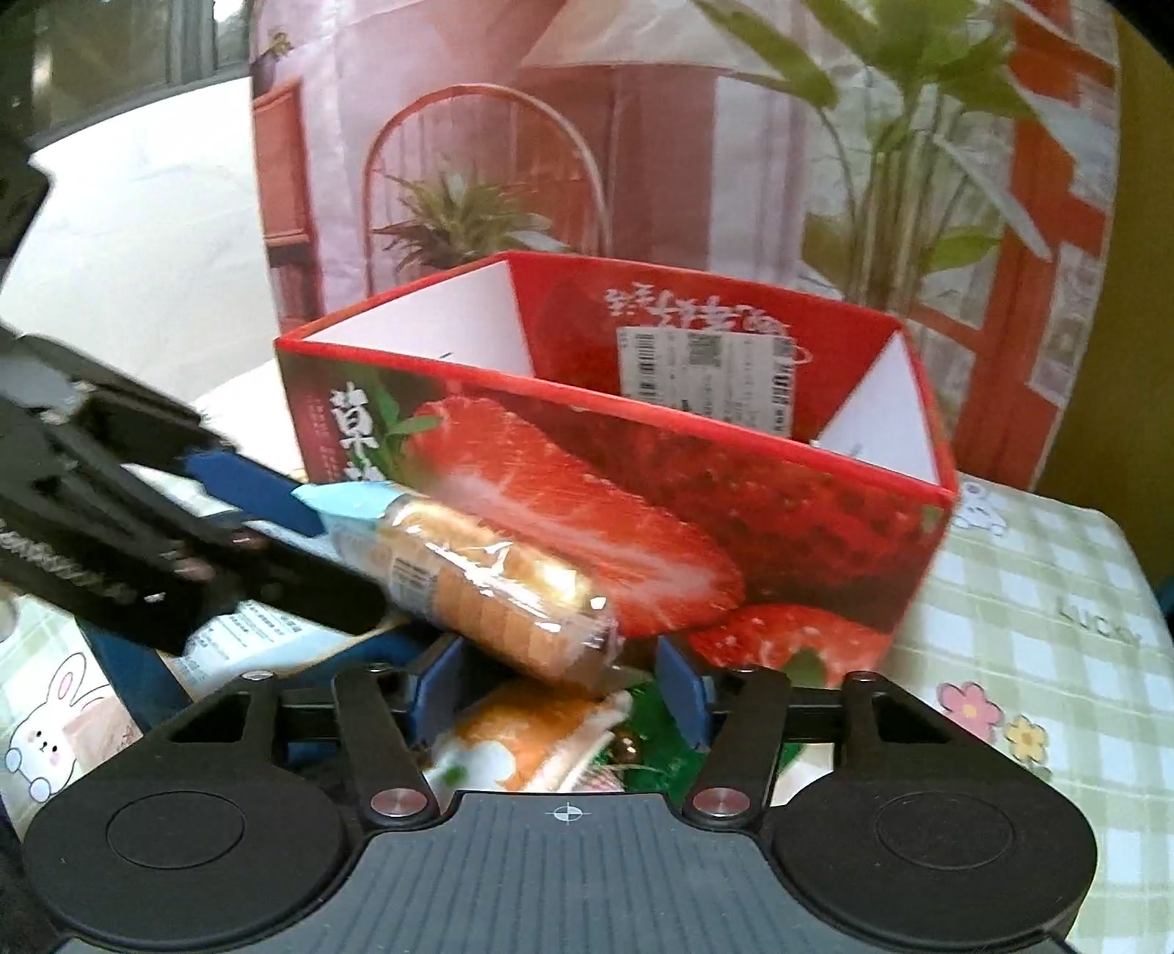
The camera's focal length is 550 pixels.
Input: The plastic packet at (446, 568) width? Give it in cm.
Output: 3.2
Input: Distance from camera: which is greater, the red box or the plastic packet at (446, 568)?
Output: red box
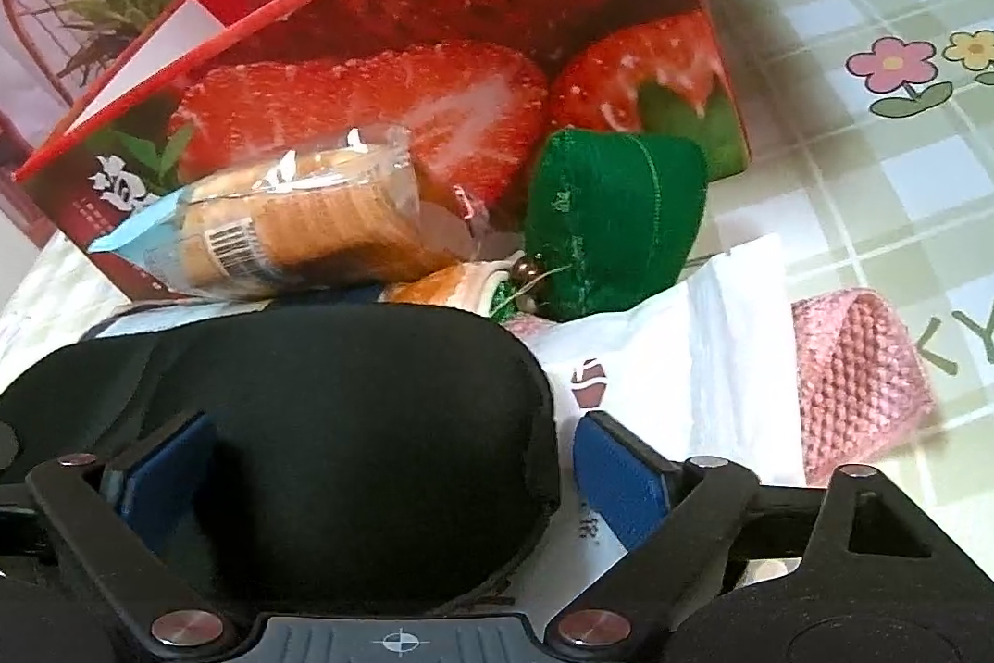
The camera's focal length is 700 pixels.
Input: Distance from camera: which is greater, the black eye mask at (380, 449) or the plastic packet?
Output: plastic packet
